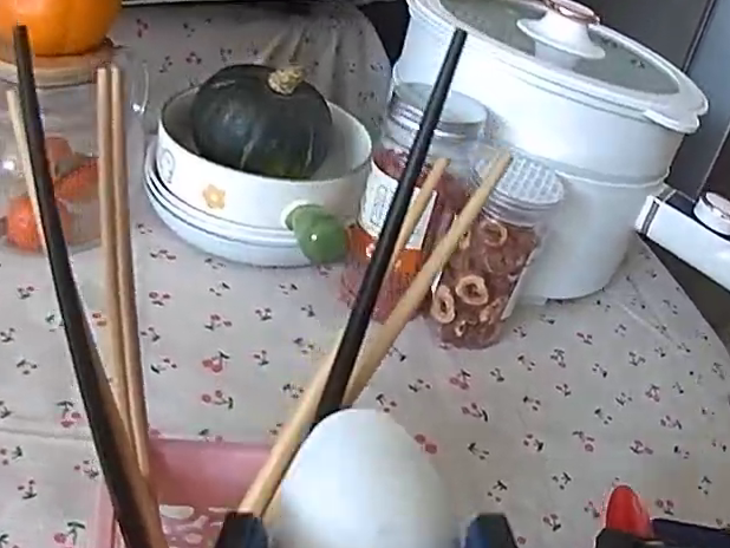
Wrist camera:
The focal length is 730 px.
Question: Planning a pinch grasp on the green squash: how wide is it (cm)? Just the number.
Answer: 9.5

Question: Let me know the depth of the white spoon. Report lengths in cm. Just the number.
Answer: 11.3

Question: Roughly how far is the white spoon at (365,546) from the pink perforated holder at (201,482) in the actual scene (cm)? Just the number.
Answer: 14.4

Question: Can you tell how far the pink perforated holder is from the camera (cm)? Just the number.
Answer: 24.5

